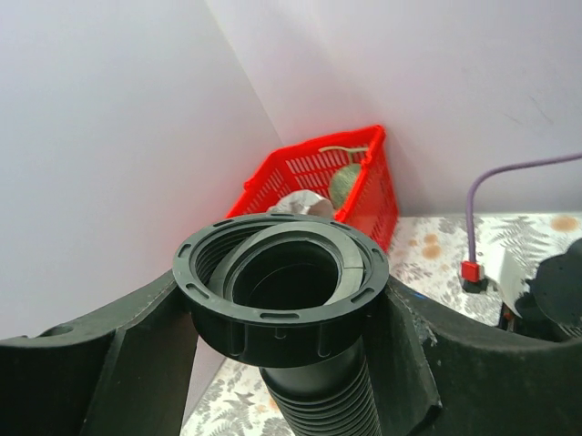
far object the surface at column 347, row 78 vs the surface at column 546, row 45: surface at column 347, row 78
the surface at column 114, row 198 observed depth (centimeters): 64.5
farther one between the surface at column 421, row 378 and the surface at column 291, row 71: surface at column 291, row 71
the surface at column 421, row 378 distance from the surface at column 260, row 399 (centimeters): 68.4
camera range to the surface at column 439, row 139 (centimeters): 74.9
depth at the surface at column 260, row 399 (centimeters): 68.0
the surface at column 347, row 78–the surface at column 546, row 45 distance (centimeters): 34.0
